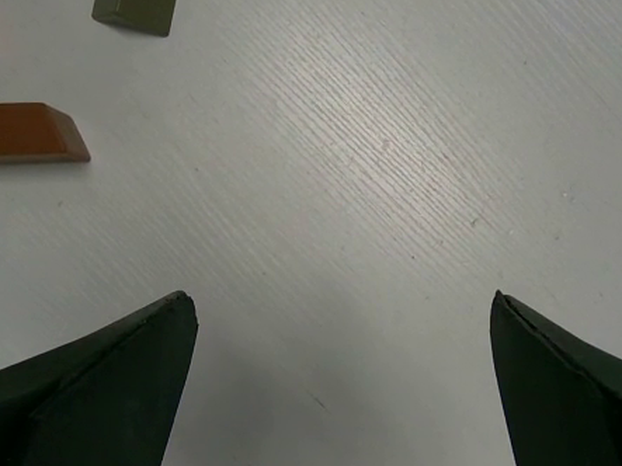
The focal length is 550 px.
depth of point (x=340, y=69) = 29.6 cm
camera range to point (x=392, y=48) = 29.5 cm
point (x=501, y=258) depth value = 29.4 cm
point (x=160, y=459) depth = 12.8 cm
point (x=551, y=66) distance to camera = 29.3 cm
